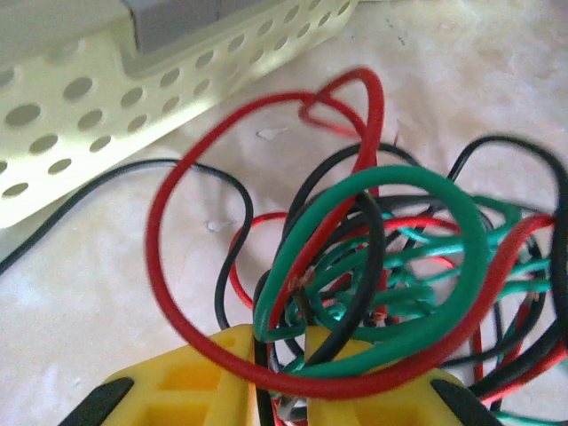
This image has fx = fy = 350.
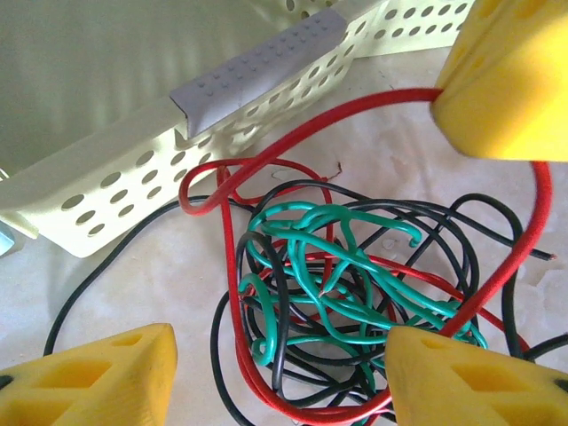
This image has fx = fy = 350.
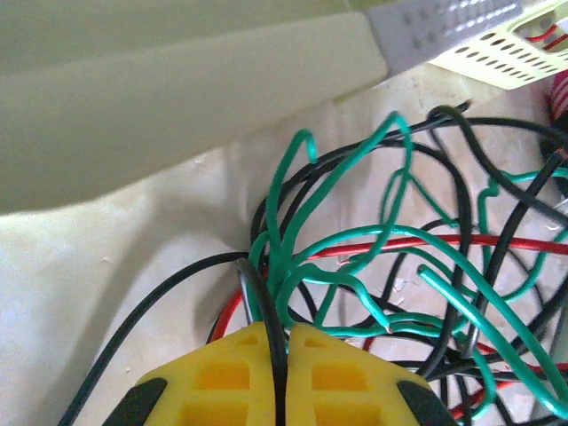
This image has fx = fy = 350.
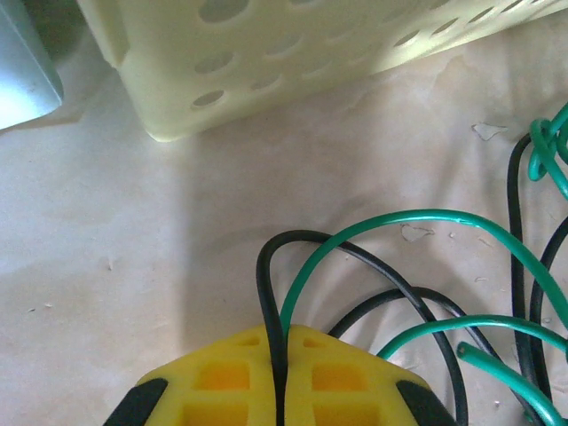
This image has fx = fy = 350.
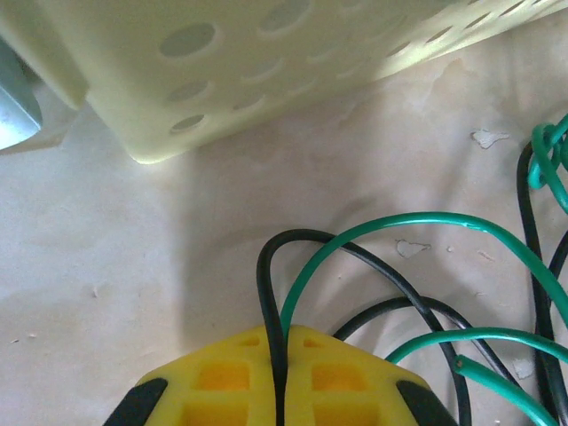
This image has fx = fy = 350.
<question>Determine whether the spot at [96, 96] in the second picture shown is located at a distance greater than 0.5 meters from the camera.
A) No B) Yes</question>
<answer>A</answer>
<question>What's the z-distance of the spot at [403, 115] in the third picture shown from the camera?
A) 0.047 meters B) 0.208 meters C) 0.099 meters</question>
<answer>B</answer>
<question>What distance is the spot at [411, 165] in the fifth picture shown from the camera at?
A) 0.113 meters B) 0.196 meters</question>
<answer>A</answer>
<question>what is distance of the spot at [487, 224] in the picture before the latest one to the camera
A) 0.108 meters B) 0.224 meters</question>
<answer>A</answer>
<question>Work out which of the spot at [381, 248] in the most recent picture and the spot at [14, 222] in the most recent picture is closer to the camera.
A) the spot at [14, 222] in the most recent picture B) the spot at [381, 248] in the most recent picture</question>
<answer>A</answer>
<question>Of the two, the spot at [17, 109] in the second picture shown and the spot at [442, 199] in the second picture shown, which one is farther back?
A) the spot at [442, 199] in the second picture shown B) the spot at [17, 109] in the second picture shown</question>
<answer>A</answer>
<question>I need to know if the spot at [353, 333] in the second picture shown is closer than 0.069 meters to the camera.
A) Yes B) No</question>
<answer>B</answer>
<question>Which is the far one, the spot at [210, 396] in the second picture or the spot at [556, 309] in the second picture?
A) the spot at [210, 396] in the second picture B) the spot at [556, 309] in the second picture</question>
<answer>B</answer>
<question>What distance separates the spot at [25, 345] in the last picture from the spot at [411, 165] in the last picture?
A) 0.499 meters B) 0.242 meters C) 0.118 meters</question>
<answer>C</answer>
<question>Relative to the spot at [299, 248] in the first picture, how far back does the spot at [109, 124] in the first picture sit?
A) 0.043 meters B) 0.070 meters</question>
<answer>A</answer>
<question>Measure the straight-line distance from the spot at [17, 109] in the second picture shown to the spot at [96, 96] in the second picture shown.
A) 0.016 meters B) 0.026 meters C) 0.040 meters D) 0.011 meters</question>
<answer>C</answer>
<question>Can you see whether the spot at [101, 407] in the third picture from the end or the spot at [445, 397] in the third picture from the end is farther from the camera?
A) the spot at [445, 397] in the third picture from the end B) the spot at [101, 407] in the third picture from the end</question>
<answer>A</answer>
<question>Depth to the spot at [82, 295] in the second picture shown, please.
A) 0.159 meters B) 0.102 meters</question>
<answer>A</answer>
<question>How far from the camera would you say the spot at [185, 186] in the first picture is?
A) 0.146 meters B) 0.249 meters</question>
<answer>A</answer>
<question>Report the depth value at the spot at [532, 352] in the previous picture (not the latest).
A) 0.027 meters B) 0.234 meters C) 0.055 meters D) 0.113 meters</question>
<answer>D</answer>
